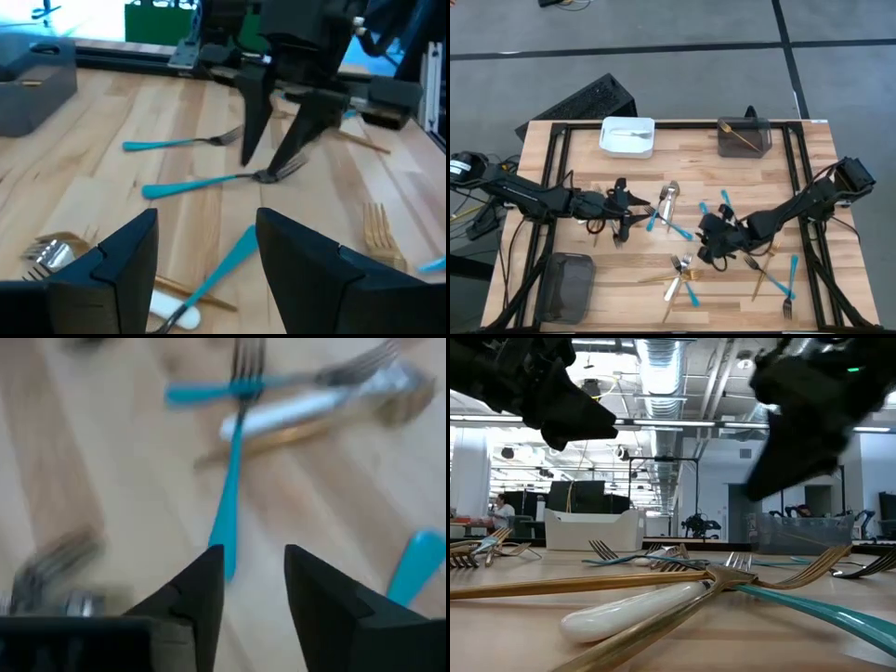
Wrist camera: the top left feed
If the end effector wanted to touch the blue handle at [226, 264], how should it shift along each of its own axes in cm? Roughly is fine. Leave out the unit. Count right and down and forward as positive.
[3, 12, 13]
